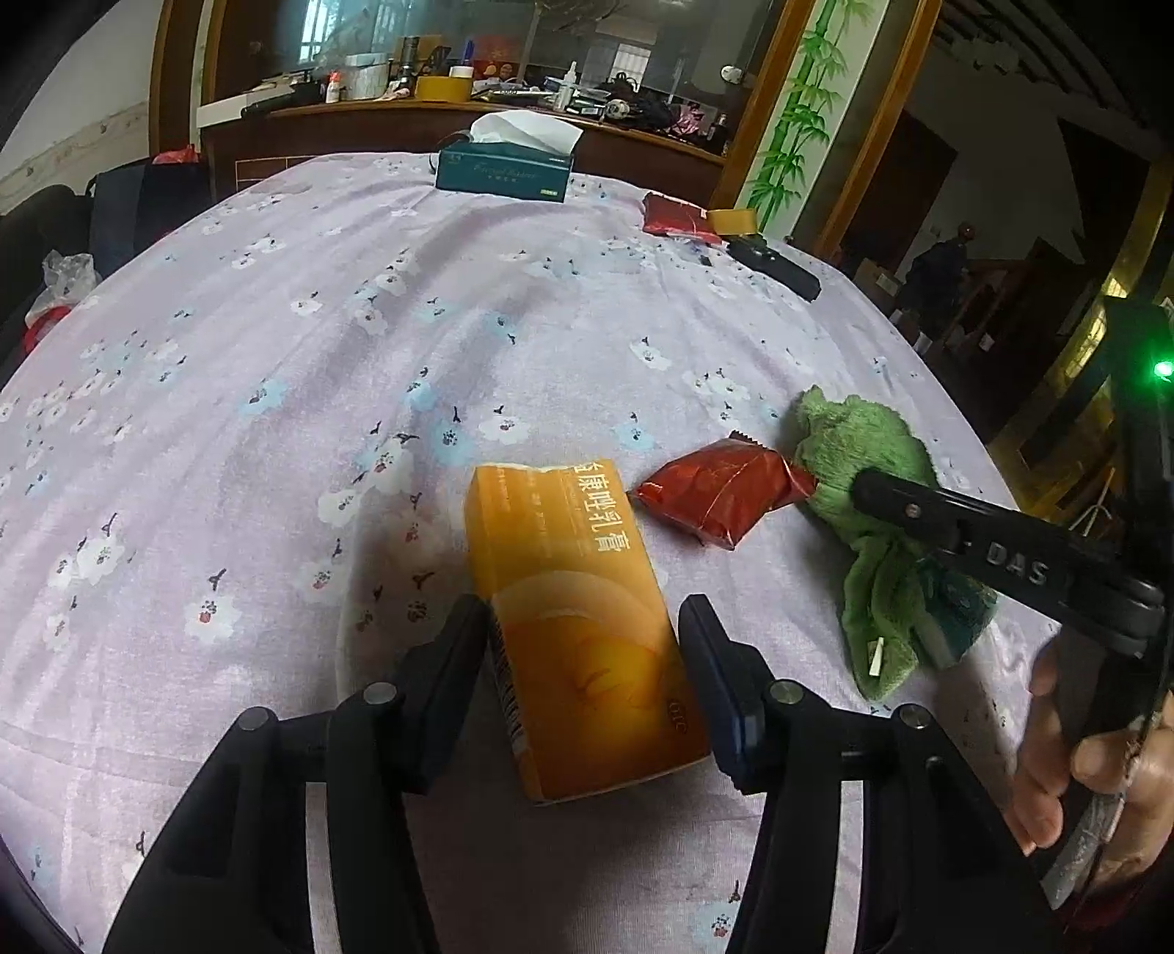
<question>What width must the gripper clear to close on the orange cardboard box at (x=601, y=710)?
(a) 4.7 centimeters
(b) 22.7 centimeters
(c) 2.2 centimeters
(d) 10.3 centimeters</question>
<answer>(a) 4.7 centimeters</answer>
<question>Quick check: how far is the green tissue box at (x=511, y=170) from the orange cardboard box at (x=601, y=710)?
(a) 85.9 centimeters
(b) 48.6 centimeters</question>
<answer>(b) 48.6 centimeters</answer>
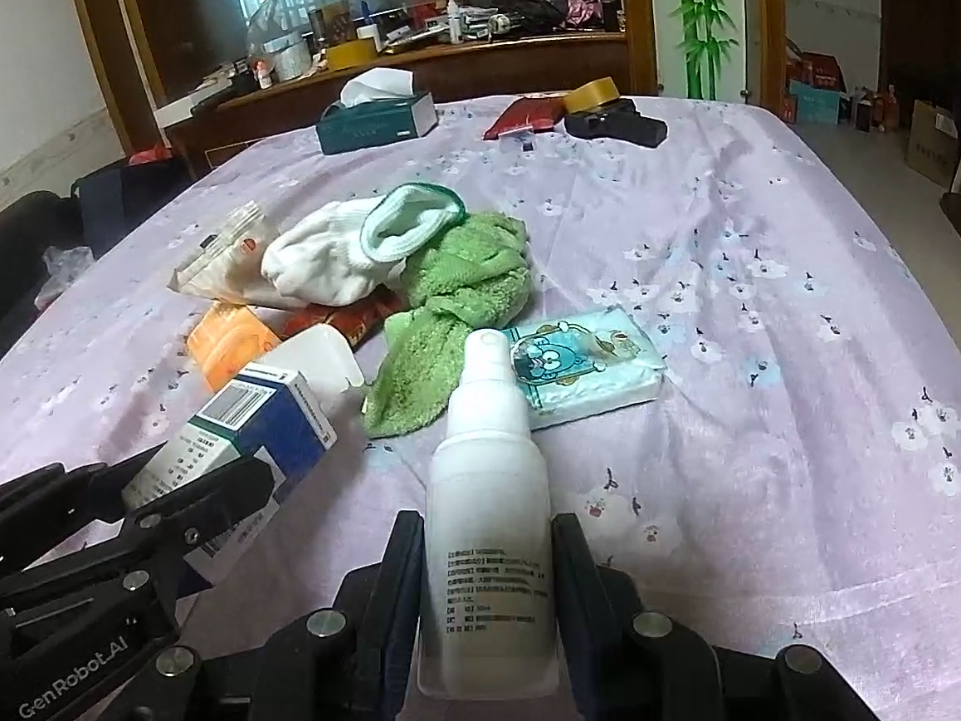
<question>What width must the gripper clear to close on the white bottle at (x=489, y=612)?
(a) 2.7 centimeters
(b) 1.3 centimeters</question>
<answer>(a) 2.7 centimeters</answer>
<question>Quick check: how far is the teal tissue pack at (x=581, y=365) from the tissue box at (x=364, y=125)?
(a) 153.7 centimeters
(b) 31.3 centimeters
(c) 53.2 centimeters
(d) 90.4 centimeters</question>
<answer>(c) 53.2 centimeters</answer>
